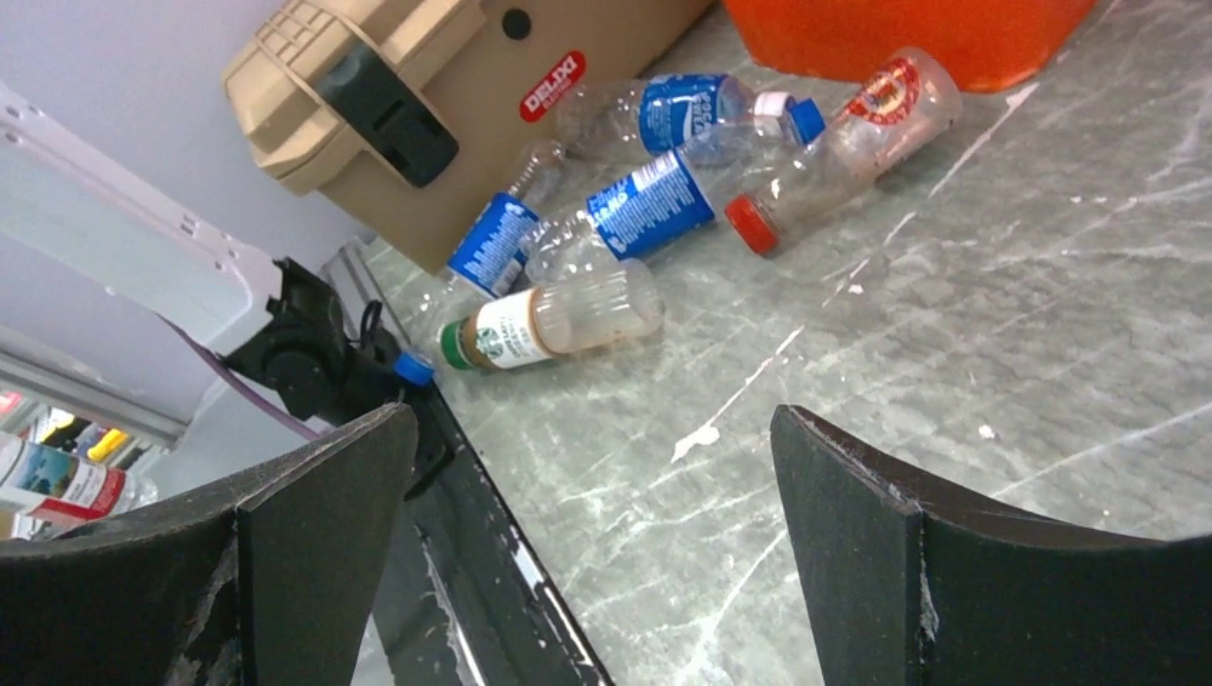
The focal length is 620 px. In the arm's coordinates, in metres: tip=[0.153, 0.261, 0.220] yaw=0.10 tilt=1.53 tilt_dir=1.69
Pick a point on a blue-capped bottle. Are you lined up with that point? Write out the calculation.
Blue-capped bottle: pixel (625, 120)
Where the gripper would land, going straight down: (823, 612)
Error right in the picture: about -0.068 m
Error up in the picture: about 0.371 m
Picture right, in the arm's axes = (cos(yaw), sin(yaw)) = (cos(0.10), sin(0.10)) = (0.995, 0.100)
Picture up, in the arm's axes = (-sin(yaw), cos(yaw)) = (-0.100, 0.995)
Move = error right * picture right + error up * picture up = -0.068 * (0.995, 0.100) + 0.371 * (-0.100, 0.995) = (-0.105, 0.362) m
Goal = tip + move = (0.153, 0.261) + (-0.105, 0.362) = (0.048, 0.623) m
Length of the move = sqrt((-0.105)^2 + 0.362^2) = 0.377 m
Lined up (within 0.02 m)? 0.377 >= 0.02, so no
